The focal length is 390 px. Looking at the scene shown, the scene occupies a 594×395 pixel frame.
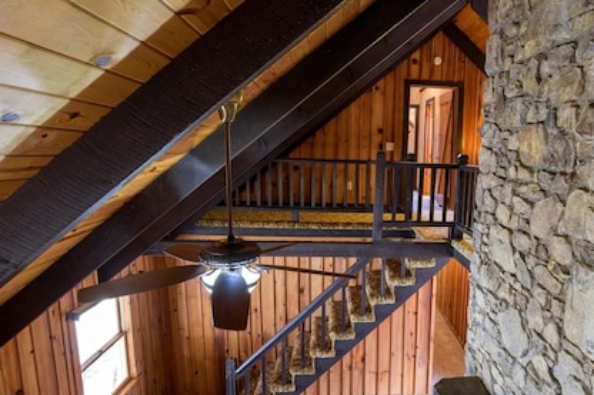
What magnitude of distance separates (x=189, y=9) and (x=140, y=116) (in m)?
0.39

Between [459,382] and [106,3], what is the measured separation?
246 cm

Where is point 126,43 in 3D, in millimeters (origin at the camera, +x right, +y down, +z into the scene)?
(-496, -460, 1289)

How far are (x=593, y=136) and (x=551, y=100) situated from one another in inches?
13.1

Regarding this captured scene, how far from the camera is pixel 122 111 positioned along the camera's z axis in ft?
4.86

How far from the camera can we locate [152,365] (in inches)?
217

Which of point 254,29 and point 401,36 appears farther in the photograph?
point 401,36

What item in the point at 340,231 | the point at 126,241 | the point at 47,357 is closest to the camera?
the point at 126,241

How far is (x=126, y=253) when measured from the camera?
165 inches

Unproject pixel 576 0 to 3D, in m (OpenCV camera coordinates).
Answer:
(1.09, -0.77, 1.40)

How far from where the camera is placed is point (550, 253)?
1528mm

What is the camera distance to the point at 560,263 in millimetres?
1465

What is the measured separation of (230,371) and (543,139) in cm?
450

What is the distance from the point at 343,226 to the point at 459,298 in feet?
12.9

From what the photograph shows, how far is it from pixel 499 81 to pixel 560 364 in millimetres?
1477

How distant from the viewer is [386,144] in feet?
19.8

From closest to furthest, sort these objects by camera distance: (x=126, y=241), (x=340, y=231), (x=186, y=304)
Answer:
(x=126, y=241) < (x=340, y=231) < (x=186, y=304)

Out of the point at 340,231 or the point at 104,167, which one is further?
the point at 340,231

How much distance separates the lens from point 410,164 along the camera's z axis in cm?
385

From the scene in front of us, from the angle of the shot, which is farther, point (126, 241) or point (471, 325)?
point (126, 241)

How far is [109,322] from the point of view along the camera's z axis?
4.79m

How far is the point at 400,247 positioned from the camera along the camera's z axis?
3.99 metres

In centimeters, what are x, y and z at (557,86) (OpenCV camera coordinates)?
(109, -47, 151)
